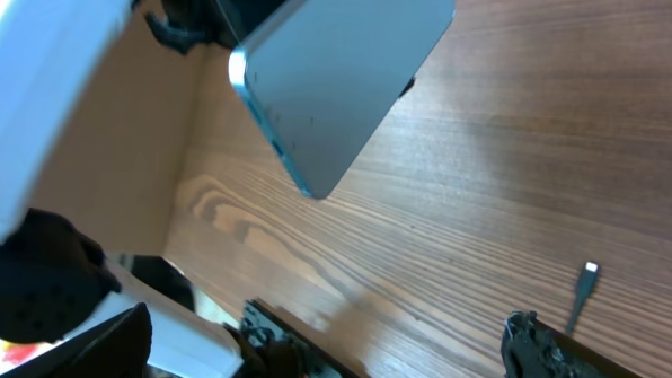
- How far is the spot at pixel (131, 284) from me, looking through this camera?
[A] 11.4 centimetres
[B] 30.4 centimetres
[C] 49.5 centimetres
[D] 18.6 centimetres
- B
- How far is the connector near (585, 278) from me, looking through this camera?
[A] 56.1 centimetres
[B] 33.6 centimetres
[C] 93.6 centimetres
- B
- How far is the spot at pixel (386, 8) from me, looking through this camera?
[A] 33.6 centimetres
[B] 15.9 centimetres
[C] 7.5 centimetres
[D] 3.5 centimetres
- B
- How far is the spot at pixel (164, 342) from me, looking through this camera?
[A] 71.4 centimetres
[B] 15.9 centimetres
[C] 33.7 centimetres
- C
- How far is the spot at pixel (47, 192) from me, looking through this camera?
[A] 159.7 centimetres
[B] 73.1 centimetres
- B
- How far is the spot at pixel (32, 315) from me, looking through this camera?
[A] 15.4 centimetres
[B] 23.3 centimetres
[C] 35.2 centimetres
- B
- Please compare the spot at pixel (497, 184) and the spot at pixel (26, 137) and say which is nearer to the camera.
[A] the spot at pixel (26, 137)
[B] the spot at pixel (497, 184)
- A
